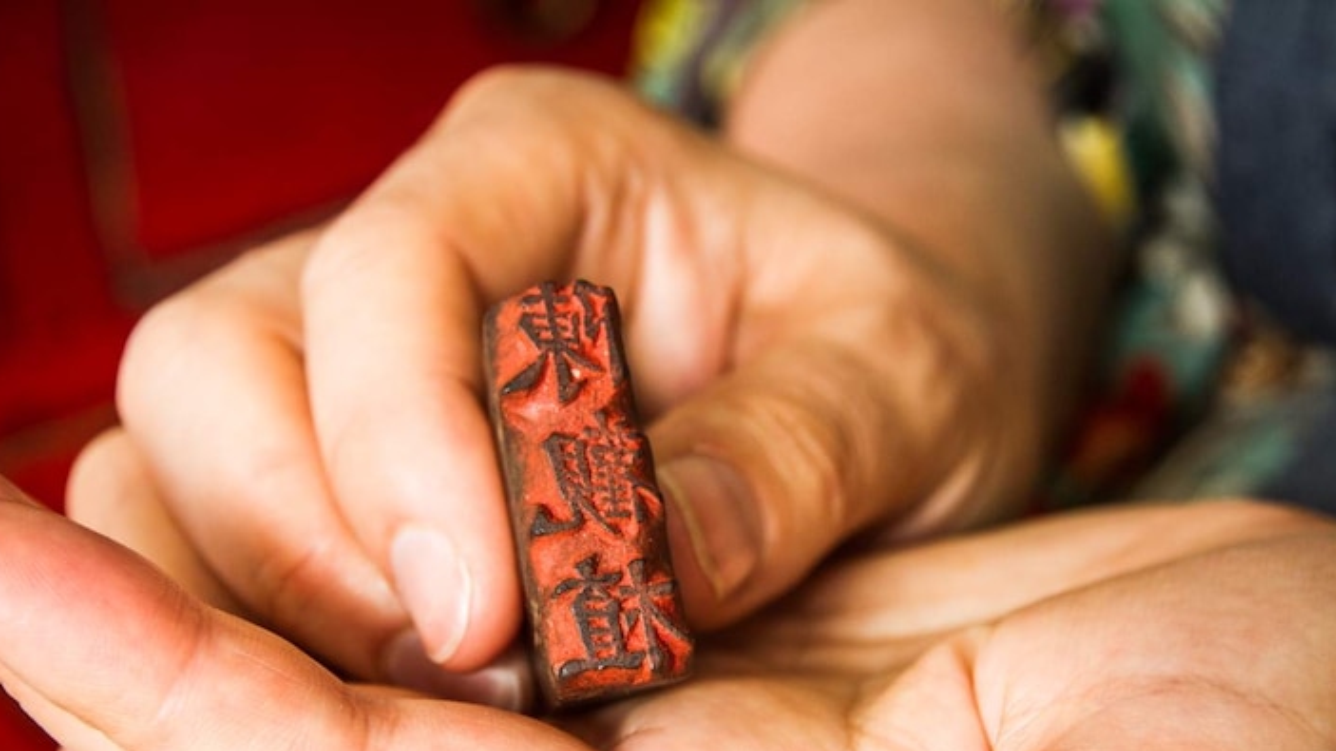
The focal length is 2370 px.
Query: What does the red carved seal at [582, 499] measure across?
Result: 1.5 cm
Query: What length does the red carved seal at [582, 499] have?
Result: 4.4 cm
